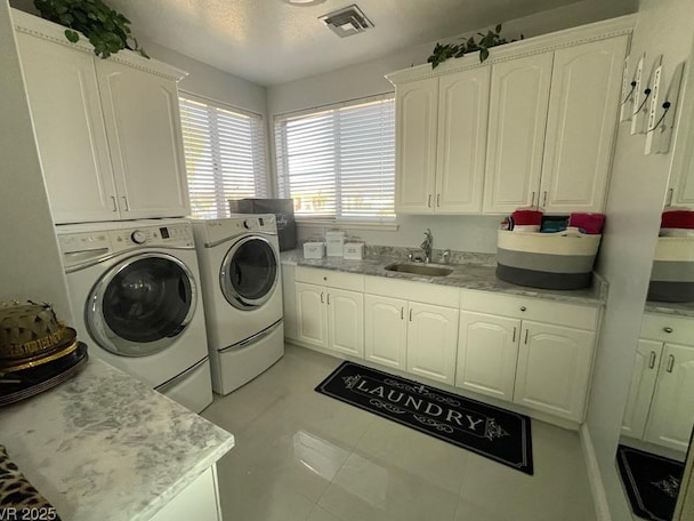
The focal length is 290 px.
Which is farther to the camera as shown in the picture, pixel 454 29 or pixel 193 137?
pixel 193 137

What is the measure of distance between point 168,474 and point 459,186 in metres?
2.13

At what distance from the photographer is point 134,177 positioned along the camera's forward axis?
6.05 ft

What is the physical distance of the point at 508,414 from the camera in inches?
76.2

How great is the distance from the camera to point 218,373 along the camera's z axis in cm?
212

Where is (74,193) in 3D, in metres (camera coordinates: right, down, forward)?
(-1.49, -0.37, 1.61)

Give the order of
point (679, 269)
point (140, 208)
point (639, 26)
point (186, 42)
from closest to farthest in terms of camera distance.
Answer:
point (679, 269) → point (639, 26) → point (140, 208) → point (186, 42)

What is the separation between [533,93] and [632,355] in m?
1.53

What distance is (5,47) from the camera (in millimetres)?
862

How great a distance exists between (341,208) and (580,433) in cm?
246

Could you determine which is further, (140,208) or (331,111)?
(331,111)

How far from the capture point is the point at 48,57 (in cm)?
146

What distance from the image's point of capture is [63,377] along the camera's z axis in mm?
826

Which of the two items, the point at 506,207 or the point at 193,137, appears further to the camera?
the point at 193,137

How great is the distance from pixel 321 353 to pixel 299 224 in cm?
139

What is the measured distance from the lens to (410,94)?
7.06ft

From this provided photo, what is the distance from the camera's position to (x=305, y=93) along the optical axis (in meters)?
2.94

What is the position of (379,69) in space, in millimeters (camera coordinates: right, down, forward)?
(286, -1669, 2521)

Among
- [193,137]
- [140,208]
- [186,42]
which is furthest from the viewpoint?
[193,137]

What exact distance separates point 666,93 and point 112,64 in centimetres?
261

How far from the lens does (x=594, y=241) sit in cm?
166

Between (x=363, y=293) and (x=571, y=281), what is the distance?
4.37 ft

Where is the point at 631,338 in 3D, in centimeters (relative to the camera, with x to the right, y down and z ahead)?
(113, 31, 115)
